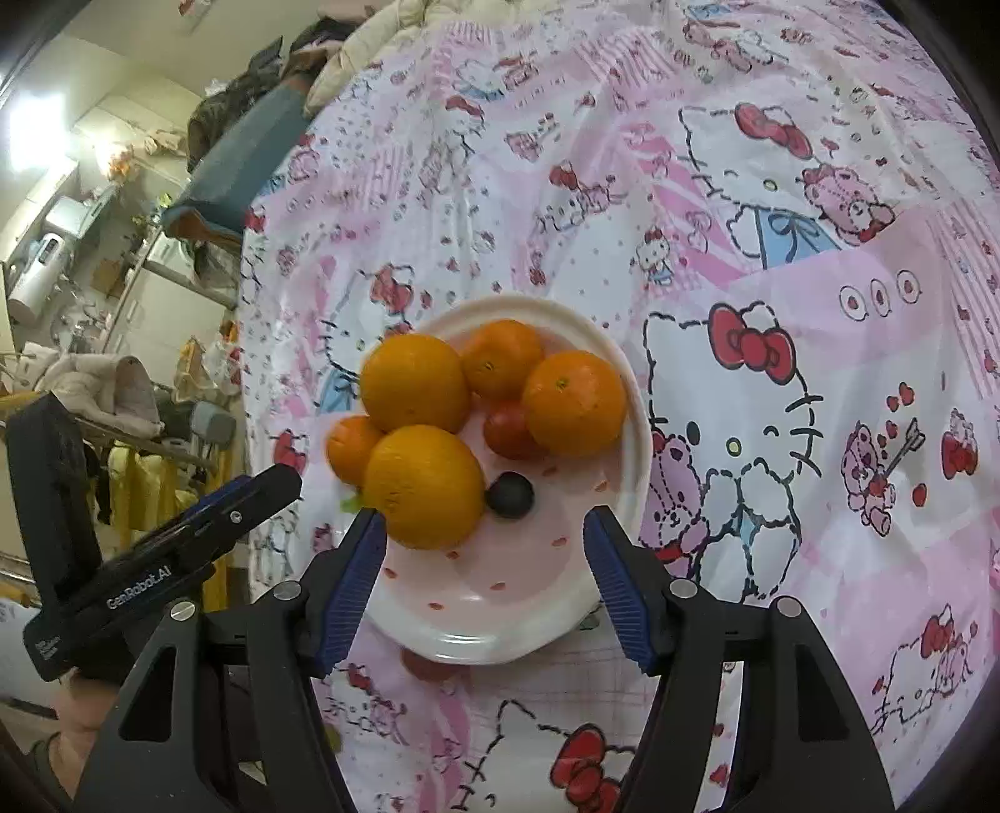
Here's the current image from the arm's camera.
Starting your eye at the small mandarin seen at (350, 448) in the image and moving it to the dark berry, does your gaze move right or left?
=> right
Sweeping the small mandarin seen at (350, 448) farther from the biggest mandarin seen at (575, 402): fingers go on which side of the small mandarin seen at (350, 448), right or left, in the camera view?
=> right
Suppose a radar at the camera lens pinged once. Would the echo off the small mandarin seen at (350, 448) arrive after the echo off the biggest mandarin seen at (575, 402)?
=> yes
